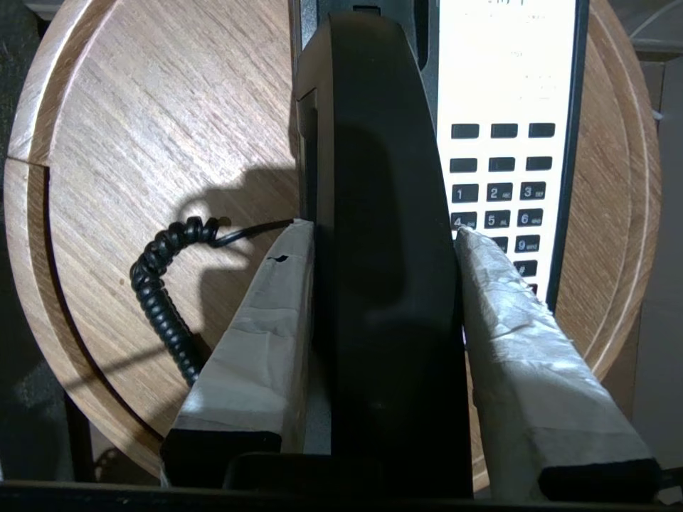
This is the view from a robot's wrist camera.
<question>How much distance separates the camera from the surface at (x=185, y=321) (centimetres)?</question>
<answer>The camera is 28.5 centimetres from the surface at (x=185, y=321).</answer>
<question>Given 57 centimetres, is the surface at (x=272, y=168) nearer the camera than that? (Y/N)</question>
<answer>Y</answer>
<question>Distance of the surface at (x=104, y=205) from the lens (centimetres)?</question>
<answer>That's 26.1 centimetres.</answer>
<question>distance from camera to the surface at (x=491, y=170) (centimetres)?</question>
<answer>Around 23.3 centimetres.</answer>
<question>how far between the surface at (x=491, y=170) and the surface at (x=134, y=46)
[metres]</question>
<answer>The distance is about 0.204 metres.</answer>
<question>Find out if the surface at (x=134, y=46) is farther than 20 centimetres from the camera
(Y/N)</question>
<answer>Y</answer>
